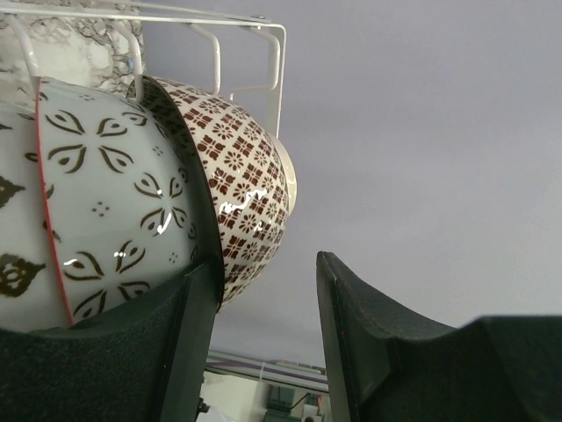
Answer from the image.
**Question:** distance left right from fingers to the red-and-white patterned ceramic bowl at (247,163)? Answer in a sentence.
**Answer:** To be in line with the red-and-white patterned ceramic bowl at (247,163), the fingertips should slide 0.007 metres left.

